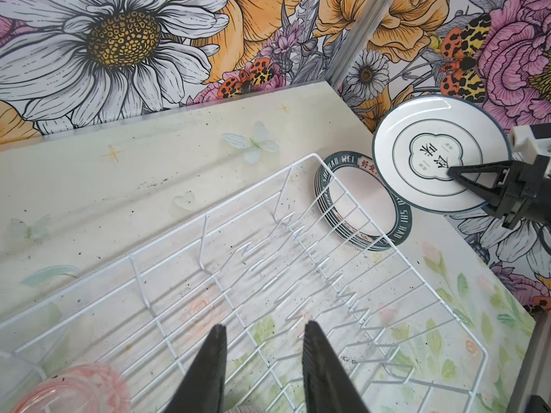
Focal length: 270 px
[request] How far left or right of the fingertips is the dish rack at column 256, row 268 (centimetres)?
[reply] left 1.2 centimeters
[request] how far ahead along the gripper direction is the dish rack
Report lengths in centimetres.
[reply] 25.2 centimeters
